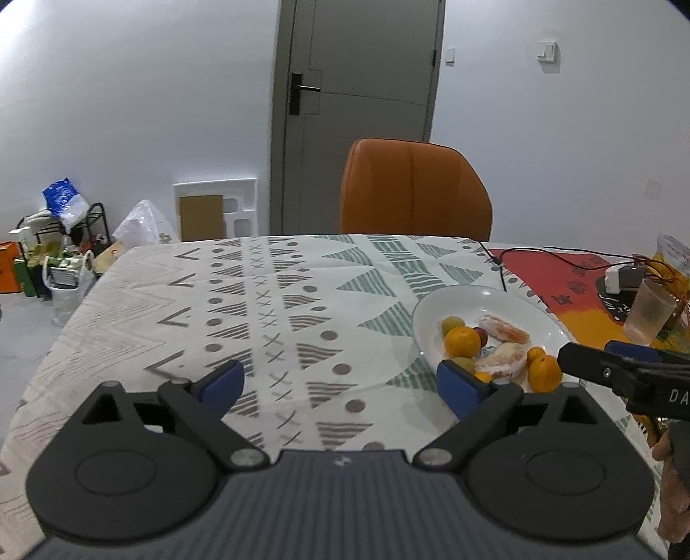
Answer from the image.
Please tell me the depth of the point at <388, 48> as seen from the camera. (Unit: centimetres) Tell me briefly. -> The camera sees the point at <388, 48> at a depth of 132.4 cm.
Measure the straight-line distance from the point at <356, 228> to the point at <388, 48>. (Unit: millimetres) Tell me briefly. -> The distance of the point at <356, 228> from the point at <388, 48> is about 1283 mm.
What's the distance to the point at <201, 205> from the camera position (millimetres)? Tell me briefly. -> The point at <201, 205> sits 1518 mm from the camera.
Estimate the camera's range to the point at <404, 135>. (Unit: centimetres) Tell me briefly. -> Along the camera's viewing axis, the point at <404, 135> is 161.8 cm out.
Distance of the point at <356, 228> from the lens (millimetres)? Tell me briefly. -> Along the camera's viewing axis, the point at <356, 228> is 735 mm out.
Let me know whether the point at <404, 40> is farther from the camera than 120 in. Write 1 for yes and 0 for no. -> 0
